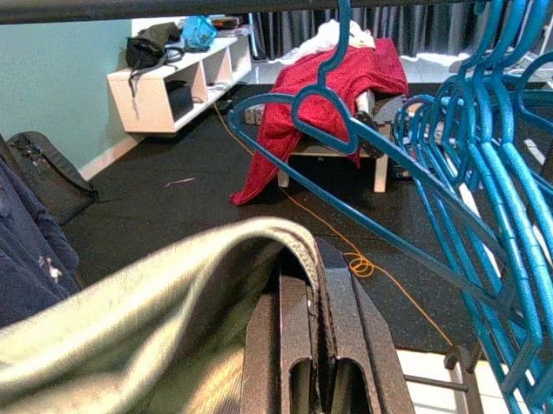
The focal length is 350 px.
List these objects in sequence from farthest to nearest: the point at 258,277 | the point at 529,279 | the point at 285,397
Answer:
the point at 529,279, the point at 258,277, the point at 285,397

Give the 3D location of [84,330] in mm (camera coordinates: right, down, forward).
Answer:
(-45, 29, 85)

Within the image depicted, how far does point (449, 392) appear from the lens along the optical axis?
0.89 metres

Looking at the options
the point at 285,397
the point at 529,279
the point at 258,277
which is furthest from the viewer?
the point at 529,279

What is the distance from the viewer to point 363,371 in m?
0.06

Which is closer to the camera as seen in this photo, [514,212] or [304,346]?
[304,346]

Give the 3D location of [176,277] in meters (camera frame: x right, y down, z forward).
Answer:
(-0.023, 0.016, 0.081)

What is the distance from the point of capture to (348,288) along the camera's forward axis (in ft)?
0.26

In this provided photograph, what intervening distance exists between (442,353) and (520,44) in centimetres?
95.4

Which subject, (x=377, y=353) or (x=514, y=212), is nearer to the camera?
(x=377, y=353)

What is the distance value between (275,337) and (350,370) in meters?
0.01

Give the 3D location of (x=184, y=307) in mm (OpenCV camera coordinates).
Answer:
(-21, 23, 81)

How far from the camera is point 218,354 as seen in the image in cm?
9.4

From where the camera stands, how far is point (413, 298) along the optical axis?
110.3 cm

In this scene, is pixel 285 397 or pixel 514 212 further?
pixel 514 212

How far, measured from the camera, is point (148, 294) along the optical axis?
0.269ft

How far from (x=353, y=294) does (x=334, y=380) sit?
0.060 feet

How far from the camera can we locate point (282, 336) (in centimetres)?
6.9

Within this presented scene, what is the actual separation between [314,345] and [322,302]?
0.01 meters

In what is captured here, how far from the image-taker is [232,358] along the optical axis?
94mm

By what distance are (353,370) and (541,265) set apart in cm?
11.5

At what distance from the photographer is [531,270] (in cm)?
14.1

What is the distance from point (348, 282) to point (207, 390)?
45 millimetres
